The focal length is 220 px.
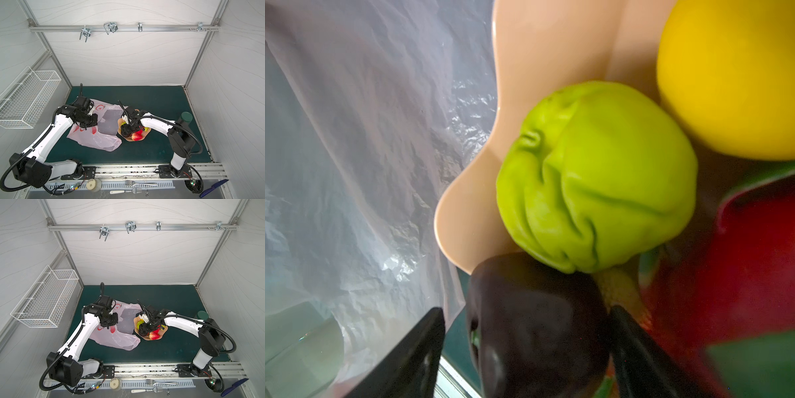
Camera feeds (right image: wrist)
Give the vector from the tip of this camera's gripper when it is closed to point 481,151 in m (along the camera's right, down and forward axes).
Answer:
(-0.019, -0.070, 0.010)

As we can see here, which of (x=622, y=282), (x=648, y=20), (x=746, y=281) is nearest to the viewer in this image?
(x=746, y=281)

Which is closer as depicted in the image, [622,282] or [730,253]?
[730,253]

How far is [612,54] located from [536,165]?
0.190ft

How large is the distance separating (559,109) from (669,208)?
0.150 ft

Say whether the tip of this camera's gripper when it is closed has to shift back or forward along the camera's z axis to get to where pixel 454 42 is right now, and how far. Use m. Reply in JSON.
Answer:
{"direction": "forward", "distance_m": 0.057}

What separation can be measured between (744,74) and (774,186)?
0.041 m

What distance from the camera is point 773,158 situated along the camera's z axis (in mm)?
63

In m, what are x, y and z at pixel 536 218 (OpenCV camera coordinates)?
(0.002, 0.006, 0.075)

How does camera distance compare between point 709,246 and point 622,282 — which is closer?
point 709,246

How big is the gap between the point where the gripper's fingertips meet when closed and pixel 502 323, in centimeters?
2.4

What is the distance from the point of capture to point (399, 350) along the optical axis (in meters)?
0.070

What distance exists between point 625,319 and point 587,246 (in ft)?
0.115

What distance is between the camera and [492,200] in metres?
0.115

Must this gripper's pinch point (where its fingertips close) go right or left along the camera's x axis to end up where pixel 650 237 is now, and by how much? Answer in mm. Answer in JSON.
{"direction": "right", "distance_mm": 42}

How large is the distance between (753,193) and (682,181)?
0.085 feet

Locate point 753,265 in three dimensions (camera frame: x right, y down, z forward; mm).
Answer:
(63, 17, 65)

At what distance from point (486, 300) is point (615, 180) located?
57mm

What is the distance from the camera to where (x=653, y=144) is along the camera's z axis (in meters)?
0.066

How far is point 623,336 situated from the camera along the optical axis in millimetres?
80

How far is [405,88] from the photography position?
0.177 metres

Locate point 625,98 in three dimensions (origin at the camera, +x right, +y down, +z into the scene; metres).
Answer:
(0.030, -0.029, 0.070)

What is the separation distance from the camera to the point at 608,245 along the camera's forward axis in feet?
0.236

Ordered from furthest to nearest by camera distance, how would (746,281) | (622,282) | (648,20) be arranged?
1. (622,282)
2. (648,20)
3. (746,281)

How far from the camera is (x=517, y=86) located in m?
0.092

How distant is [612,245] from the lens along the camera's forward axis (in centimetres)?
7.2

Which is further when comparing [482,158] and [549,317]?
[482,158]
